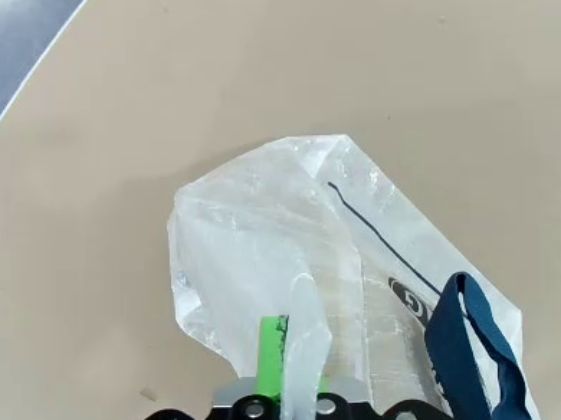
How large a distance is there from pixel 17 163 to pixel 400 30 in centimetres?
28.3

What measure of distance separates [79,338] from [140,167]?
12.7 cm

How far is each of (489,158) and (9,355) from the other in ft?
1.307

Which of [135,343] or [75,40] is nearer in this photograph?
[75,40]

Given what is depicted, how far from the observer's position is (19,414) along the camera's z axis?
33.4cm

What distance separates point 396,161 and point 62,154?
235mm

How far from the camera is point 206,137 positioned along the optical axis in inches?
13.36

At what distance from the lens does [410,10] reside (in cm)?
36.2

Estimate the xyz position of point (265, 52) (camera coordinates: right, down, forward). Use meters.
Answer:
(-0.011, -0.106, 0.340)

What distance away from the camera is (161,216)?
13.43 inches

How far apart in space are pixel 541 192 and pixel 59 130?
390 mm

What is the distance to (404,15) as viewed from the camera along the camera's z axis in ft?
1.184

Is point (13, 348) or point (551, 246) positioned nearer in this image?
point (13, 348)

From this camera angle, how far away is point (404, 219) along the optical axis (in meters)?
0.366

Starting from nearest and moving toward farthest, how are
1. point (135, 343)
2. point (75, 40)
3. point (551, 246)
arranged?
point (75, 40) < point (135, 343) < point (551, 246)

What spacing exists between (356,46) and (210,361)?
0.818 feet

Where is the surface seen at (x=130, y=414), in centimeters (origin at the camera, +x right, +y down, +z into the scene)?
(-11.3, 15.2, 35.7)

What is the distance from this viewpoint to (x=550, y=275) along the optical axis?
44.1cm

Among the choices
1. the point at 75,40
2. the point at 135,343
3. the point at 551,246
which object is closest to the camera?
the point at 75,40

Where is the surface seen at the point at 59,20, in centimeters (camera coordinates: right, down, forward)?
(-52.0, -43.9, 109.3)

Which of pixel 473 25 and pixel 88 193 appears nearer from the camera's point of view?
pixel 88 193

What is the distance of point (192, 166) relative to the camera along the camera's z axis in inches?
13.35

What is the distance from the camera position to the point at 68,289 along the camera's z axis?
331 millimetres
